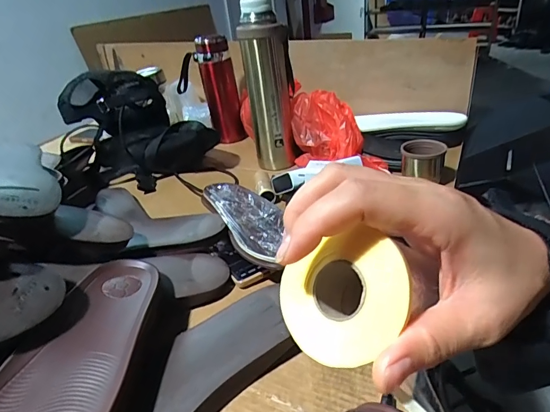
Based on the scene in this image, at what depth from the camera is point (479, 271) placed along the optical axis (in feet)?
0.55

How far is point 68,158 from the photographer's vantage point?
0.86 meters

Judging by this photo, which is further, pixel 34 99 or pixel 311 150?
pixel 34 99

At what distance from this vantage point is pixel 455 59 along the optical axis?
0.74 meters

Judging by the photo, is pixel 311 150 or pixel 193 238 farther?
pixel 311 150

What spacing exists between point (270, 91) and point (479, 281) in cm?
60.4

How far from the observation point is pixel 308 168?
0.57 meters

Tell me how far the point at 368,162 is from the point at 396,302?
57.1 centimetres

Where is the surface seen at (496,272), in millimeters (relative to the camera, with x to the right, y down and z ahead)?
(100, 30, 168)

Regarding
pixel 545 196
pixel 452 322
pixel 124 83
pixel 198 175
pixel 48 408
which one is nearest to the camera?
pixel 452 322

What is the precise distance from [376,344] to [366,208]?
5.8cm

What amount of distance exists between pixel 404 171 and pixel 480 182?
1.73 meters

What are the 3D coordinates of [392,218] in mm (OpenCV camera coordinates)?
(50, 5, 162)

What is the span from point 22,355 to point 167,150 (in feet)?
1.58

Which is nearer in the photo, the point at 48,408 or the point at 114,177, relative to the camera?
the point at 48,408

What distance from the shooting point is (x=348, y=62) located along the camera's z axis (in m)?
0.84

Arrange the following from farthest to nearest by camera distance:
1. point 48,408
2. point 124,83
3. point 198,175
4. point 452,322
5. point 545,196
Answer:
1. point 545,196
2. point 198,175
3. point 124,83
4. point 48,408
5. point 452,322

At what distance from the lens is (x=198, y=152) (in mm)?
798

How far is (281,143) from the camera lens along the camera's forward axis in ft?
2.45

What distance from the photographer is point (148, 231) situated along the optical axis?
0.56 meters

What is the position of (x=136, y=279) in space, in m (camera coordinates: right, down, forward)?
(-0.150, 0.081, 0.438)

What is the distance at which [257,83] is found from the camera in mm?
705

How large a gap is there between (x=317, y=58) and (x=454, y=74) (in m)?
0.30
